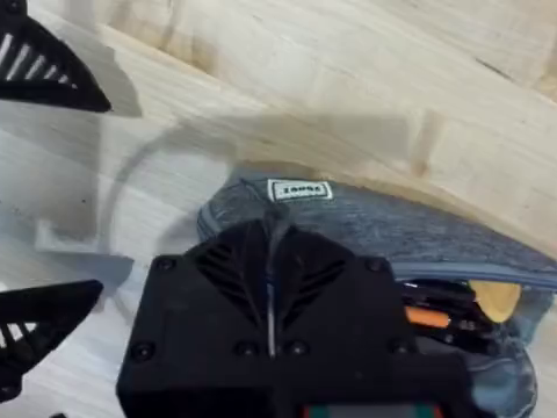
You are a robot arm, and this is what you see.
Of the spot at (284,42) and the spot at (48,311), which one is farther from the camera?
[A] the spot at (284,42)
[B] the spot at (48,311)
[A]

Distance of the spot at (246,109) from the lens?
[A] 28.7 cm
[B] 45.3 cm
[A]

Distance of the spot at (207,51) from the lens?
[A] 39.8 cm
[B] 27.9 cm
[B]

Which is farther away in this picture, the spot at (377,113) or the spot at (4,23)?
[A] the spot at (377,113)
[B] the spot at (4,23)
[A]

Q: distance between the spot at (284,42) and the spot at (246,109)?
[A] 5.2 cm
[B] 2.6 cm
[A]

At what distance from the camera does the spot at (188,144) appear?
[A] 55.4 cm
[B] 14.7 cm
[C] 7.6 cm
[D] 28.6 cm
[D]

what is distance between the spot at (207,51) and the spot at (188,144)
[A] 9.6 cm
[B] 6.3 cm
[B]

